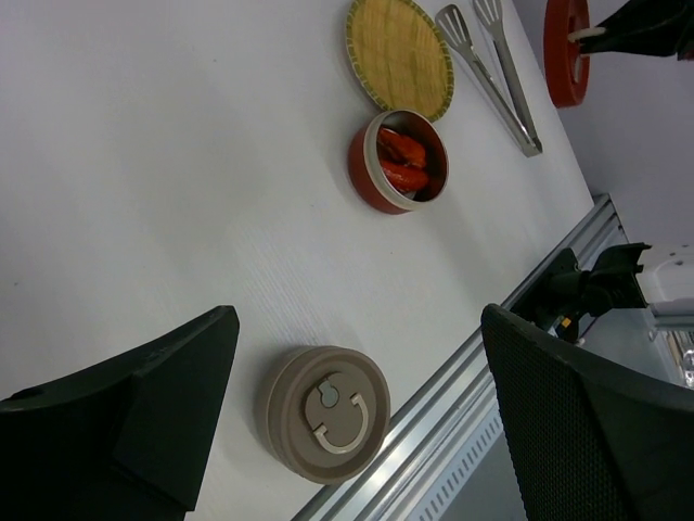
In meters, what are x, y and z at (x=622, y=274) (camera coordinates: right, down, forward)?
(0.352, 0.017, 0.547)

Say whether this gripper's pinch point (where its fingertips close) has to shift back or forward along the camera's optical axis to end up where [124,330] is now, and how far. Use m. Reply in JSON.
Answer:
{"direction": "forward", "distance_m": 0.190}

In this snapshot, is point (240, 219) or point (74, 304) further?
point (240, 219)

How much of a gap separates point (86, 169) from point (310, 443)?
11.40 inches

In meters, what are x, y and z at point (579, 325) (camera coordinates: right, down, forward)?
(0.387, 0.109, 0.717)

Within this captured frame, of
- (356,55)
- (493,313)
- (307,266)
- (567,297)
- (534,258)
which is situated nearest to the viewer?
(493,313)

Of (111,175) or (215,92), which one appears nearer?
(111,175)

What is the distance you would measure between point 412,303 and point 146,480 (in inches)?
17.46

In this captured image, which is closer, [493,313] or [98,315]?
[493,313]

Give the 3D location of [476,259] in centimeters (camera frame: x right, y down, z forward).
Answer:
(17.4, -0.2, 59.3)

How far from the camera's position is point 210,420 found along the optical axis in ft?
0.412

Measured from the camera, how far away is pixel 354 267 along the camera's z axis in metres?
0.475

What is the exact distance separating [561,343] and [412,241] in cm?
42.9

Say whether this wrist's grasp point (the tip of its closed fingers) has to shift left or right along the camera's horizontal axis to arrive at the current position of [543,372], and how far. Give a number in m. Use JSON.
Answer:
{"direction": "right", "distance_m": 0.044}

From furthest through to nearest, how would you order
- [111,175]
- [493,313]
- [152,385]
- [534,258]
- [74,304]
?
[534,258] > [111,175] > [74,304] > [493,313] > [152,385]

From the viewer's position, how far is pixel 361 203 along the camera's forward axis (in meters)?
0.493

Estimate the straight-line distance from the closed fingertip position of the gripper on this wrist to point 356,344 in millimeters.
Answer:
321

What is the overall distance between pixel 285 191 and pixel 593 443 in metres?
0.393

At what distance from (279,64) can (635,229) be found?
766 mm

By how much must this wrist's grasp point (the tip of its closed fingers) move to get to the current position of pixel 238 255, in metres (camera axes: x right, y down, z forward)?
(-0.109, -0.024, 0.251)

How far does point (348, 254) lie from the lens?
0.472 meters

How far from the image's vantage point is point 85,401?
70 mm

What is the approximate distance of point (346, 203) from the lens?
1.576 feet

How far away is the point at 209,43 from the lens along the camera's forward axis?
41.2cm

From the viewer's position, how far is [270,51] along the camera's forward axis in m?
0.450

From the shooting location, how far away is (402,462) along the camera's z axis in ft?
1.559

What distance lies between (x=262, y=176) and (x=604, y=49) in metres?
0.357
